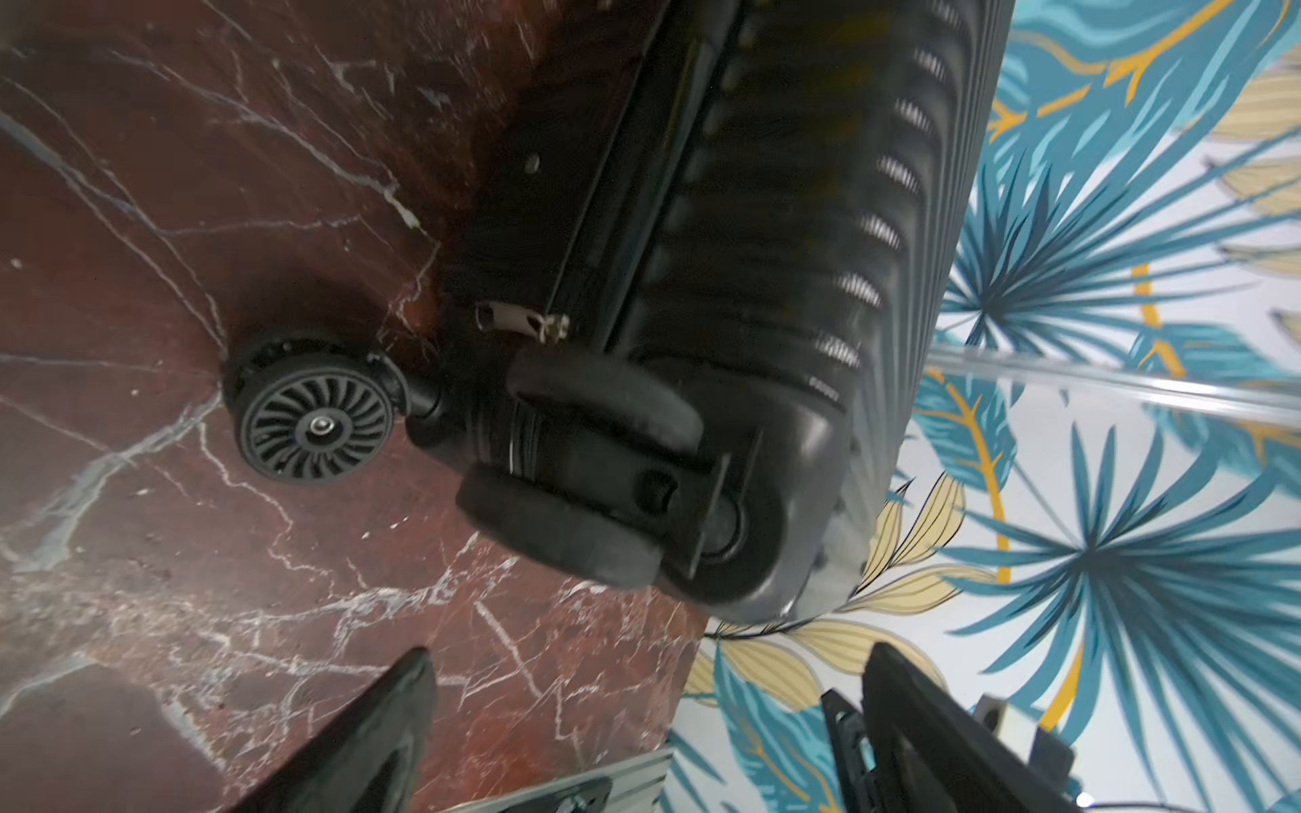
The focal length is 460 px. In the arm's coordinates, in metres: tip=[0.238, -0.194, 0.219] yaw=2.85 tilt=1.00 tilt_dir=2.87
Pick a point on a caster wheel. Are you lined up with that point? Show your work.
Caster wheel: pixel (603, 391)
Spot straight below the gripper: (294, 444)
Error right in the picture: about 0.020 m
Error up in the picture: about 0.045 m
Picture right, in the arm's axes = (cos(yaw), sin(yaw)) = (cos(2.85), sin(2.85)) = (-0.958, 0.287)
Picture up, in the arm's axes = (-sin(yaw), cos(yaw)) = (-0.287, -0.958)
Move = error right * picture right + error up * picture up = 0.020 * (-0.958, 0.287) + 0.045 * (-0.287, -0.958) = (-0.032, -0.037) m
Target = tip + move = (0.238, -0.194) + (-0.032, -0.037) = (0.206, -0.231) m
Length of the move = sqrt((-0.032)^2 + (-0.037)^2) = 0.049 m
Lined up (within 0.02 m)? 0.049 >= 0.02, so no
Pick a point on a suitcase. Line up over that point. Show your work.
Suitcase: pixel (698, 272)
Spot straight below the gripper: (294, 444)
Error right in the picture: about 0.093 m
Error up in the picture: about 0.056 m
Picture right, in the arm's axes = (cos(yaw), sin(yaw)) = (cos(2.85), sin(2.85)) = (-0.958, 0.287)
Picture up, in the arm's axes = (-sin(yaw), cos(yaw)) = (-0.287, -0.958)
Move = error right * picture right + error up * picture up = 0.093 * (-0.958, 0.287) + 0.056 * (-0.287, -0.958) = (-0.105, -0.027) m
Target = tip + move = (0.238, -0.194) + (-0.105, -0.027) = (0.133, -0.221) m
Length of the move = sqrt((-0.105)^2 + (-0.027)^2) = 0.108 m
Lined up already (within 0.02 m)? 0.108 >= 0.02, so no
